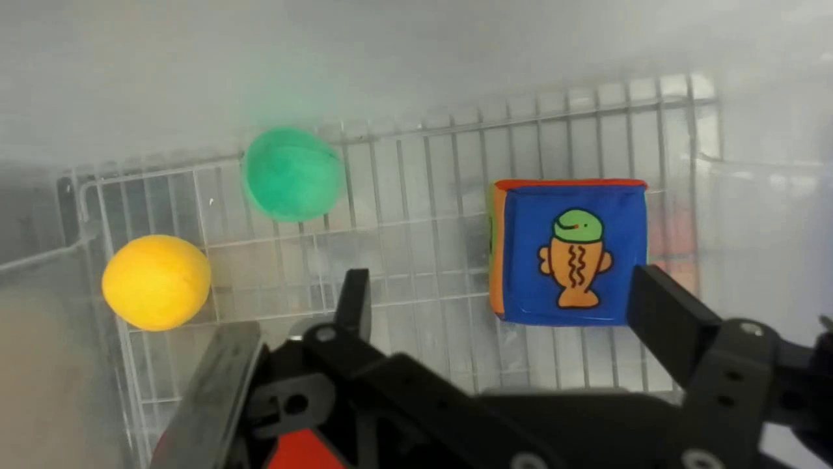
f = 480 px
### For an observer opposite the camera and looking at it, does the green ball at pixel (293, 167) appear to the left of the yellow ball at pixel (157, 272)?
yes

### If this photo were printed as a transparency, would the yellow ball at pixel (157, 272) appear on the left or right when viewed face-down?
right

### In a y-up frame laid over the photo, is the y component of the offset vector from the green ball at pixel (293, 167) toward the yellow ball at pixel (157, 272) negative or positive?
negative

### If the picture were flipped upside down, would the yellow ball at pixel (157, 272) be above the green ball at pixel (293, 167)?
yes

